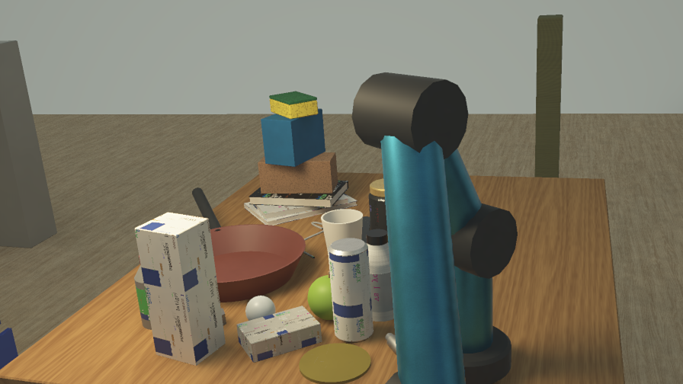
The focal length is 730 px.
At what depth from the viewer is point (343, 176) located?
169.5 cm

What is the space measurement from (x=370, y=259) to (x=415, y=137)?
336 mm

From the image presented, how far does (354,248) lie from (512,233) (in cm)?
21.1

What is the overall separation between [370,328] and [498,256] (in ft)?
0.770

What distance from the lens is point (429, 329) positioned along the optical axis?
0.669 m

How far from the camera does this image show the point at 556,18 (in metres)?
2.099

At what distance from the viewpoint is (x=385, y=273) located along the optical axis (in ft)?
3.294

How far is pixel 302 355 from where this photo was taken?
956mm

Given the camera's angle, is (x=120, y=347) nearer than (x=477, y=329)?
No

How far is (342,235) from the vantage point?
1149 millimetres

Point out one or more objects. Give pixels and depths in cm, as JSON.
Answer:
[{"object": "box", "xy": [293, 139], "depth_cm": 139.9}, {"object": "pan", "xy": [250, 255], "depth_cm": 127.5}]

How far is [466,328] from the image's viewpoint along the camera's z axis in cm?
85.7

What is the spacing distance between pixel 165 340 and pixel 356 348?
9.95 inches

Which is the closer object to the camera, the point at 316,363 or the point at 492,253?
the point at 492,253

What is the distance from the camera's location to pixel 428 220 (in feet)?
2.279

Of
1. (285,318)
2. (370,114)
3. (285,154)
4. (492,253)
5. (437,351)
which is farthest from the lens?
(285,154)

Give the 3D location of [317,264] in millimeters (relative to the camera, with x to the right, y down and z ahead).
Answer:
(-41, 123, 1228)

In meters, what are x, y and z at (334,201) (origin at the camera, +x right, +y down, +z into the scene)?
(-0.014, 0.019, 1.453)
